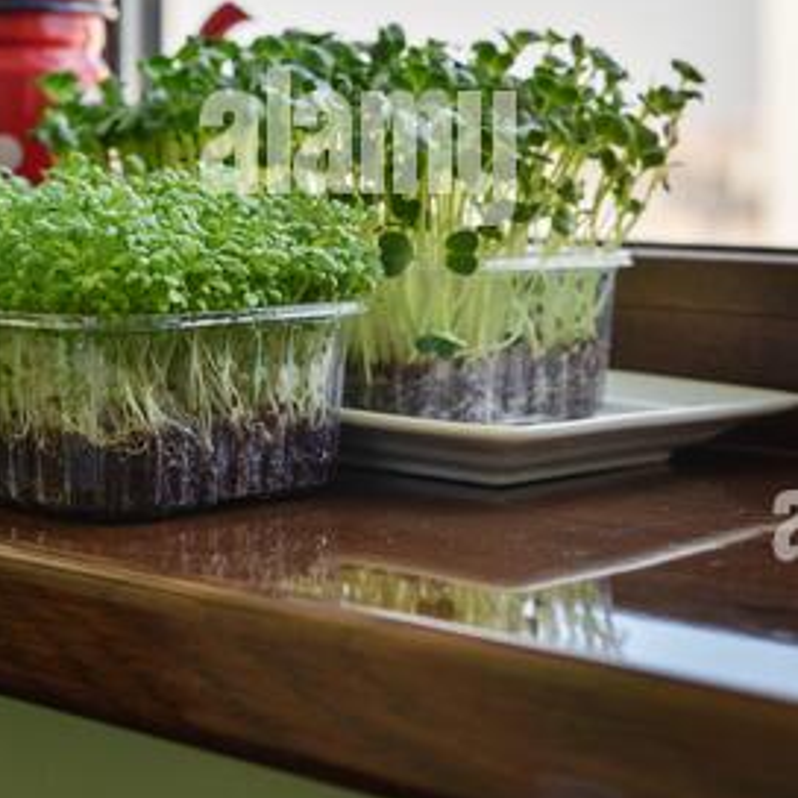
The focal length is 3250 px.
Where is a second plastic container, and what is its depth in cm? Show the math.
Location: (488, 341)
Endpoints: (350, 365), (611, 318)
Apparent size = sqrt((611 - 350)^2 + (365 - 318)^2) = 265 px
Real size ≈ 10.0 cm
Distance from the camera = focal length * real size / apparent size = 3250 * 10.0 / 265 = 122.6 cm
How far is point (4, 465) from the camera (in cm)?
114.0
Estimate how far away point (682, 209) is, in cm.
143.9
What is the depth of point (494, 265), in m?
1.216
